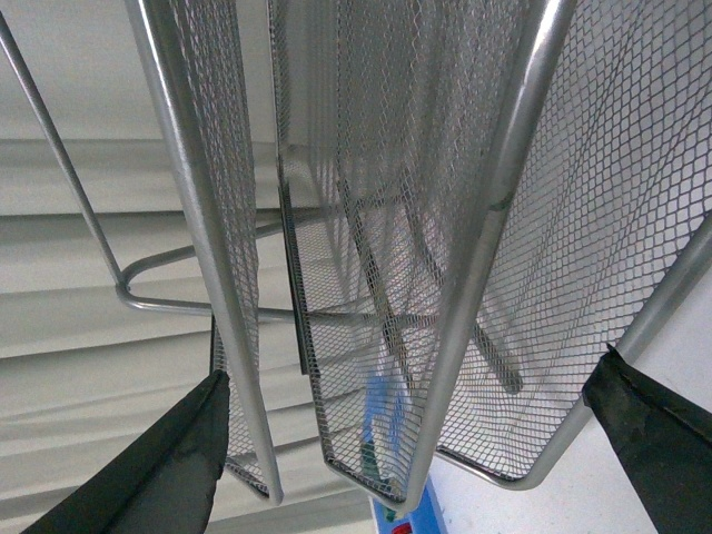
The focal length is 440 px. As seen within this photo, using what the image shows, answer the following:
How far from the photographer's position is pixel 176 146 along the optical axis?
0.080 metres

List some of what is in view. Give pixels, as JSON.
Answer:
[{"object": "rack", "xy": [367, 166]}]

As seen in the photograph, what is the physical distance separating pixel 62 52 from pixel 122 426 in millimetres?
545

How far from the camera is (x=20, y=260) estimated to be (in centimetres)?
42.3

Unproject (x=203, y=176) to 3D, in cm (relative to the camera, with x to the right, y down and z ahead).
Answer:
(-2.9, -1.8, 8.4)

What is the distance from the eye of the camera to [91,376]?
566mm

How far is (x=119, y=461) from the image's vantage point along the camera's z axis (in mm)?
71

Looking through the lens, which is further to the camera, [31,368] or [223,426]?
[31,368]

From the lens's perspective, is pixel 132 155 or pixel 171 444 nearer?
pixel 171 444

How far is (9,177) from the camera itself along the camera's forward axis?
387 mm

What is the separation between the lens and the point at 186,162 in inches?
3.20

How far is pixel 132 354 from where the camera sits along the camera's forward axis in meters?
0.567

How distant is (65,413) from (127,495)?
0.693 meters

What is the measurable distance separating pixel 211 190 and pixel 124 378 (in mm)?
585

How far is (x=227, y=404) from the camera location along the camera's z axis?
0.322ft

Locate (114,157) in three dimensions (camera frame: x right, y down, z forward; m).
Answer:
(-0.224, -0.106, 0.407)

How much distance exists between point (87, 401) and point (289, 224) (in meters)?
0.433

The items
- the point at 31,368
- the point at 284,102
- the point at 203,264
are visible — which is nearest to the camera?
the point at 203,264
